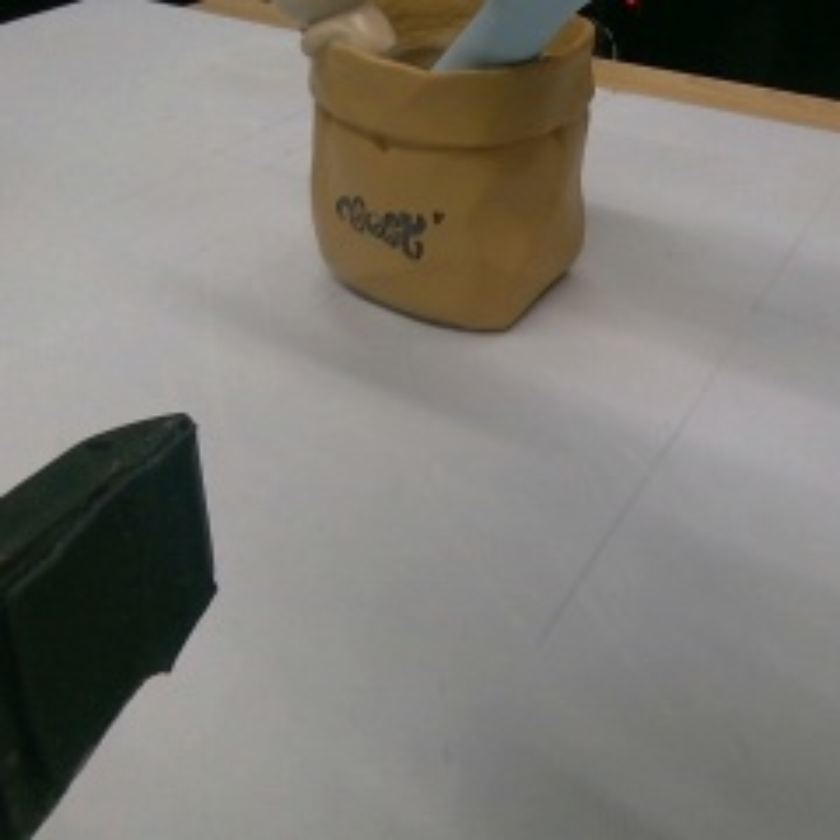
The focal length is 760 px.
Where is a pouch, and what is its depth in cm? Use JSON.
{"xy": [453, 173], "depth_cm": 19.4}
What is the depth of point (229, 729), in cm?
13.9
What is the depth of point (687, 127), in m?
0.342
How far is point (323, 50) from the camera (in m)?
0.192
